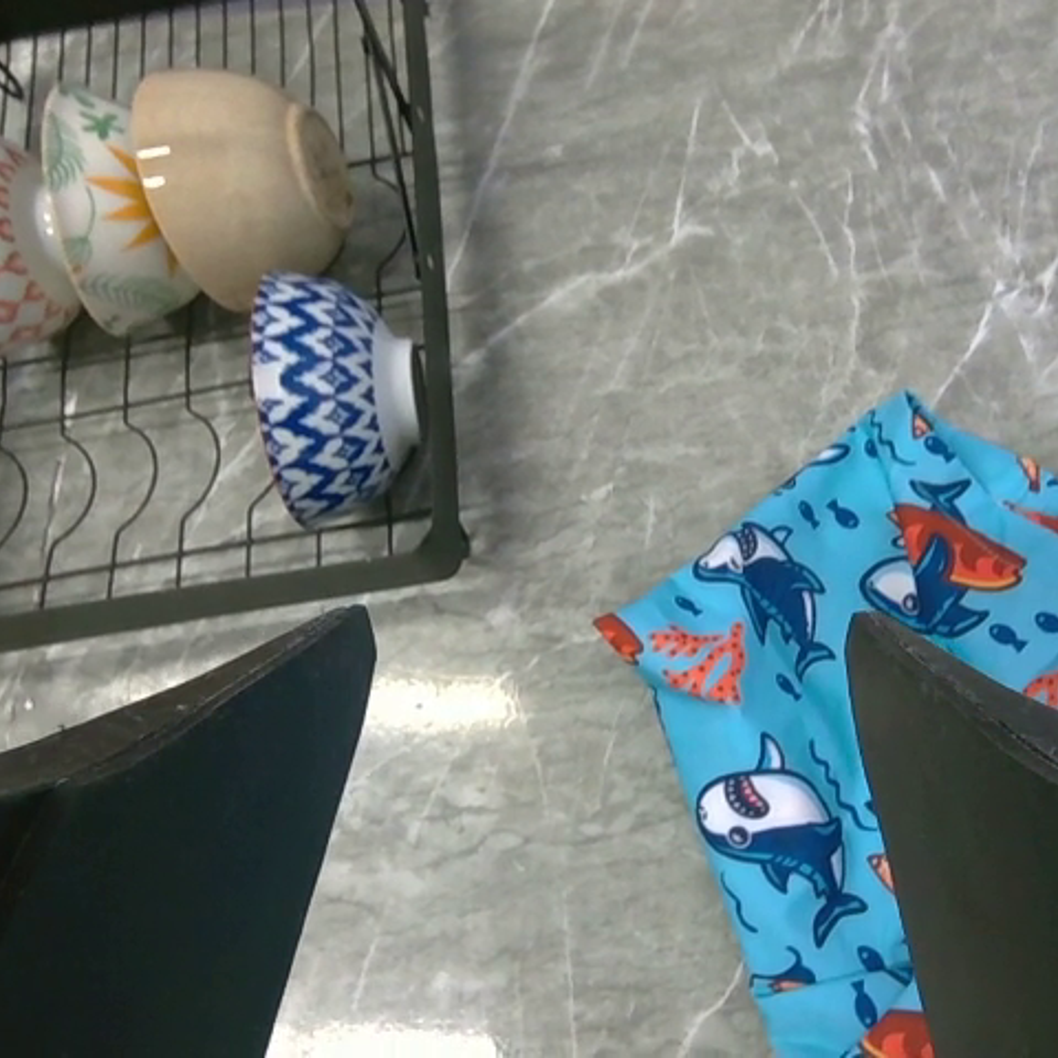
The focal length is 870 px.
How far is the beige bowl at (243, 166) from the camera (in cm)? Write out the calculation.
Physical size: about 9.3 cm
Edge pixels: (155, 214), (326, 128)
Apparent size = sqrt((326 - 155)^2 + (214 - 128)^2) = 191 px
Depth = focal length * physical size / apparent size = 870 * 9.3 / 191 = 42.4 cm
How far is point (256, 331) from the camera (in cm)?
34.2
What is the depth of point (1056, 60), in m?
0.498
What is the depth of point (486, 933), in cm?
38.0
